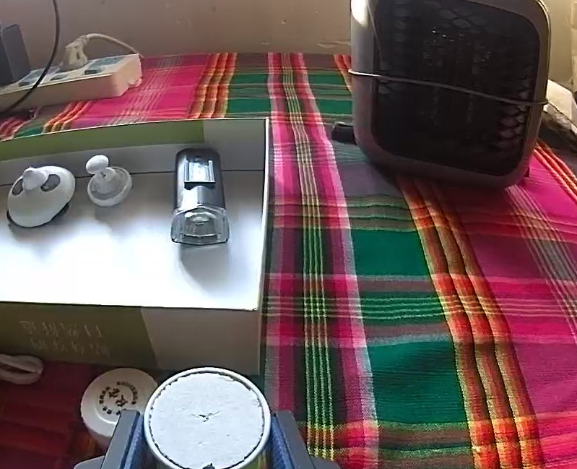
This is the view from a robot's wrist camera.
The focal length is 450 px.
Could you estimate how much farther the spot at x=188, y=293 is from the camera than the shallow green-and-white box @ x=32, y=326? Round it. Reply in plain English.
About 5 cm further away.
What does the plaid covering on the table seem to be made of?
It seems to be made of woven fabric.
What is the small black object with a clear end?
It looks like a small flashlight or bike light.
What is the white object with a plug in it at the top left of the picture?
A power strip
